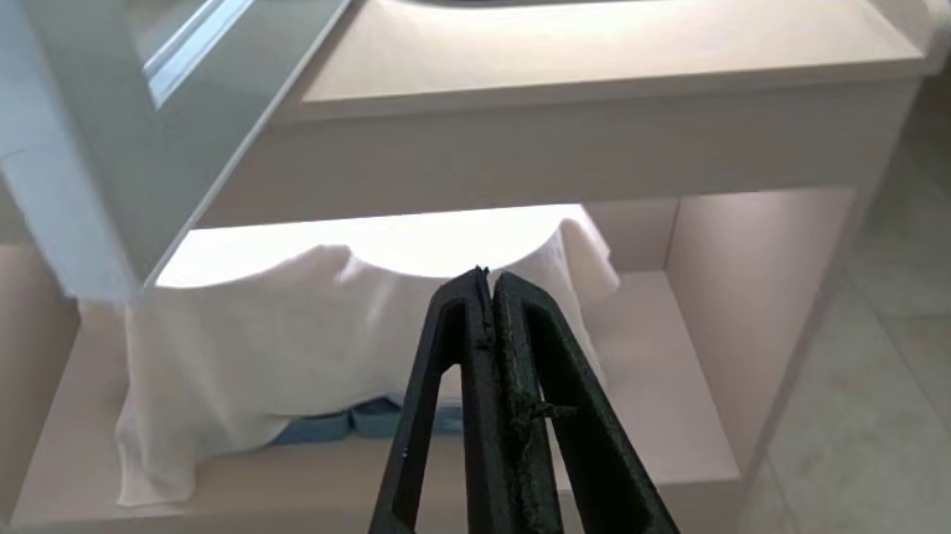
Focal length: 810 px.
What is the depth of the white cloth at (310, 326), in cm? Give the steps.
True size ≈ 51.9 cm
Endpoints: (131, 384), (599, 235)
Size in pixels = √((599 - 131)² + (384 - 235)²) = 491 px
Depth = focal length × true size / size in pixels = 810 × 51.9 / 491 = 85.6 cm
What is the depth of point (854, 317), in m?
1.54
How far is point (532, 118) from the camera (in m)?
0.53
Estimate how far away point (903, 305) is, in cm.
155.9
